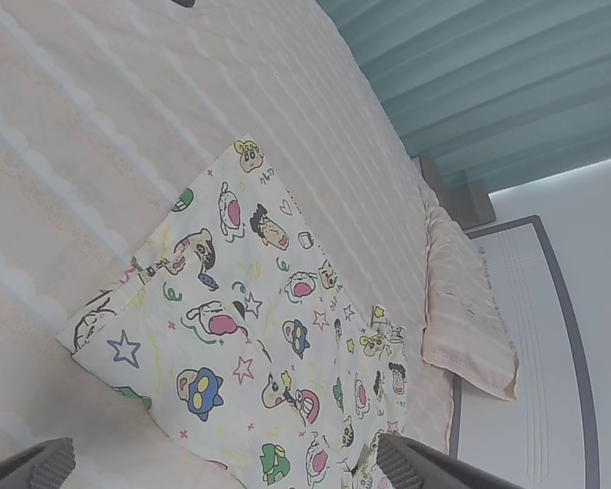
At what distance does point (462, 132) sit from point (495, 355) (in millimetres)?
1156

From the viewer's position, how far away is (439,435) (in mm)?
838

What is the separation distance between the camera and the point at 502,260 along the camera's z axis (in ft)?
4.494

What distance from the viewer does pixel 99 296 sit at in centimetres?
18.2

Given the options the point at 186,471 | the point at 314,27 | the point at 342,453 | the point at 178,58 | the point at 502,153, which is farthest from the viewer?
the point at 502,153

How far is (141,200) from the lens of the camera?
0.843 feet

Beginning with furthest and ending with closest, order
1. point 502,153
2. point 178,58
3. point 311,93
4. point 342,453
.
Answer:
1. point 502,153
2. point 311,93
3. point 342,453
4. point 178,58

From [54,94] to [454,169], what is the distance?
1927mm

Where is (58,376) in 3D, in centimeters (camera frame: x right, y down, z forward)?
(-15.7, 8.4, 15.7)

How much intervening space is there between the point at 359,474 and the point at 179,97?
0.561 metres

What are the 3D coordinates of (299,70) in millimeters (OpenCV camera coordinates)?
(1, -374, 672)

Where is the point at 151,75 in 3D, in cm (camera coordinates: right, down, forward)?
(-15.8, -19.2, 31.1)

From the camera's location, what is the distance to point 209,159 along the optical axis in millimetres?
345

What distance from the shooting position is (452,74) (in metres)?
1.413

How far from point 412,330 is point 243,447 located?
23.69 inches

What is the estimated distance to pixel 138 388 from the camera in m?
0.182

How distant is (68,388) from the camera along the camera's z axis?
0.160 m

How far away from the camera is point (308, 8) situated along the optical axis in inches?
37.56

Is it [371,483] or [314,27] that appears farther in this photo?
[314,27]

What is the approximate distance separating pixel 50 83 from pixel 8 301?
192mm

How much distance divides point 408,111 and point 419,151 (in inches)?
10.04

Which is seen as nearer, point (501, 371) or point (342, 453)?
point (342, 453)

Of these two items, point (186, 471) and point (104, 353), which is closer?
point (104, 353)
